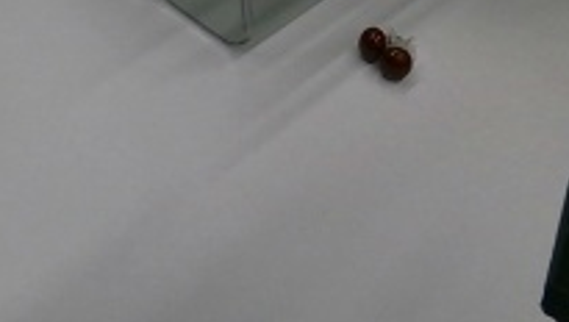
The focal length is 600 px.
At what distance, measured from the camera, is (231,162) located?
0.20 metres

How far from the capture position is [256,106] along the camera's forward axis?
0.21 meters

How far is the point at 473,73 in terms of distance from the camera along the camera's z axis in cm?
21.8

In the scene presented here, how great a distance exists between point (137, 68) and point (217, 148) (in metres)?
0.05

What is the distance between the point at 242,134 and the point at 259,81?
2.4cm

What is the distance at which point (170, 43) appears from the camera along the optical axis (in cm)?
22.9

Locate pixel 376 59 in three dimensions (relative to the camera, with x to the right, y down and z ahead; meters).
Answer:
(0.031, -0.035, 0.219)

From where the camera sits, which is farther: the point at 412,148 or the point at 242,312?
the point at 412,148

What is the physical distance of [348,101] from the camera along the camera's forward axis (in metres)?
0.21

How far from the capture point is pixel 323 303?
16.7 cm

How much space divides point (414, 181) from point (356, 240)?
1.10 inches

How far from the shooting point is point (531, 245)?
0.18 meters

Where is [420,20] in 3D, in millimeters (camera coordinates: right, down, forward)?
(49, -52, 234)

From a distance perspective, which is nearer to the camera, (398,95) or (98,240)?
(98,240)

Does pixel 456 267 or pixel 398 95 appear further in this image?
pixel 398 95

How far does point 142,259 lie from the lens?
6.86 inches

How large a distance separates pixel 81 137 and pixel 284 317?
0.09 metres

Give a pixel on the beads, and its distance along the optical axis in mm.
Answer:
(384, 54), 213 mm
